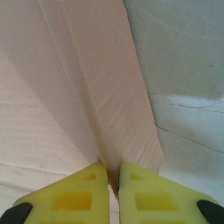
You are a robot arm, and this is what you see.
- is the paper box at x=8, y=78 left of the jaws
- yep
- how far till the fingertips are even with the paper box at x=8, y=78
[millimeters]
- about 17mm
